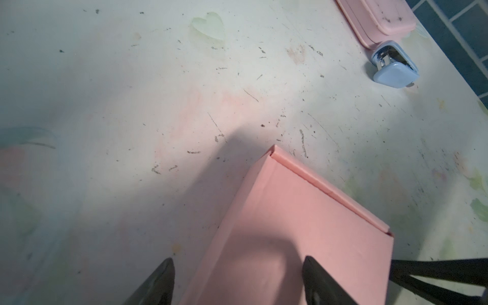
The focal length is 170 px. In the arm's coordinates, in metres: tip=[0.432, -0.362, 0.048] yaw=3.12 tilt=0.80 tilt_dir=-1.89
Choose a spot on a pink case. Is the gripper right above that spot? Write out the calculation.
Pink case: pixel (382, 20)
Going straight down, the gripper lands at: (235, 265)
Offset right in the picture ~ 0.193 m
Offset up in the picture ~ 0.248 m
Picture right, in the arm's axes = (cos(yaw), sin(yaw)) = (cos(3.12), sin(3.12)) = (-1.000, 0.022)
Picture up, in the arm's axes = (-sin(yaw), cos(yaw)) = (-0.022, -1.000)
Move = offset right * picture right + offset up * picture up = 0.193 * (-1.000, 0.022) + 0.248 * (-0.022, -1.000) = (-0.198, -0.244) m
Goal = tip + move = (0.432, -0.362) + (-0.198, -0.244) = (0.234, -0.606) m
Distance to move = sqrt((-0.198)**2 + (-0.244)**2) = 0.314 m
Lined up (within 0.02 m)? 0.314 >= 0.02, so no
